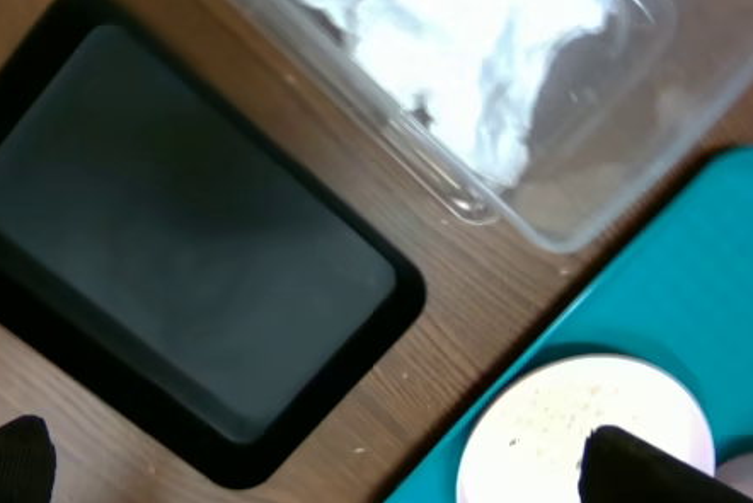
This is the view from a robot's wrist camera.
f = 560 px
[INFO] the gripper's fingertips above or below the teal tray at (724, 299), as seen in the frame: Below.
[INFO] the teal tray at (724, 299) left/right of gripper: Right.
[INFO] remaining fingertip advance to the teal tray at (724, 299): 26.8cm.
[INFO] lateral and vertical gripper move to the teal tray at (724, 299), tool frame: 28.8cm right, 13.0cm down.
